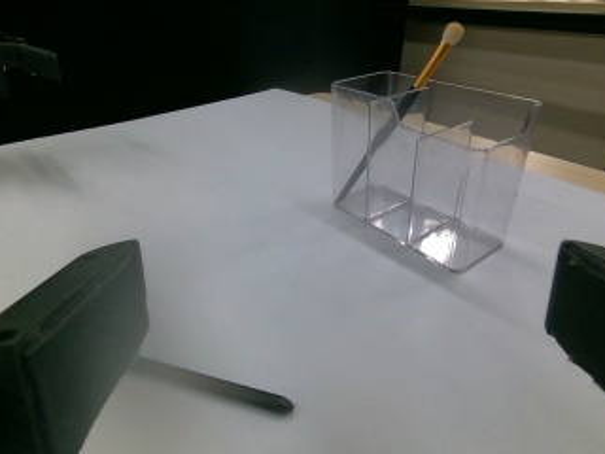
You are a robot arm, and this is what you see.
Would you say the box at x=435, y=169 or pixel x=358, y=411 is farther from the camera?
The box at x=435, y=169

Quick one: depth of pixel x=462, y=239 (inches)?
Around 10.0 in

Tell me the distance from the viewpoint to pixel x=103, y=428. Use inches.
Around 7.2 in

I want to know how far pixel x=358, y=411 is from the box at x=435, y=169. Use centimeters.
Around 14.3 cm

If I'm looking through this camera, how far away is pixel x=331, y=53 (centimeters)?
Around 120.1 cm

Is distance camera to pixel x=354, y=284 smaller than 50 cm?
Yes

